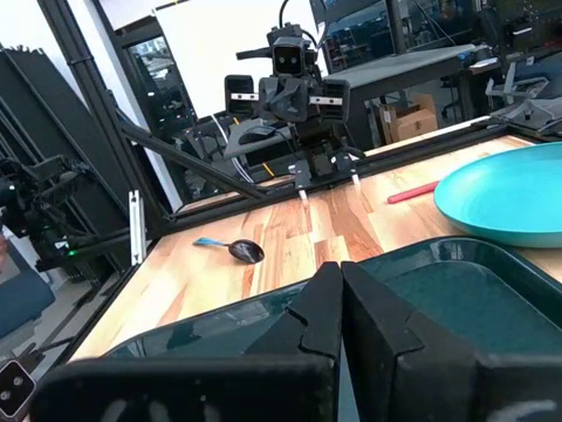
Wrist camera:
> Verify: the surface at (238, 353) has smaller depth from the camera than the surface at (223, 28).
yep
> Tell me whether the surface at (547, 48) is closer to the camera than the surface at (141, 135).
nope
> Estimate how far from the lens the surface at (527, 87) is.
321.5 cm
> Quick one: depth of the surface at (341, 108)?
61.9 cm
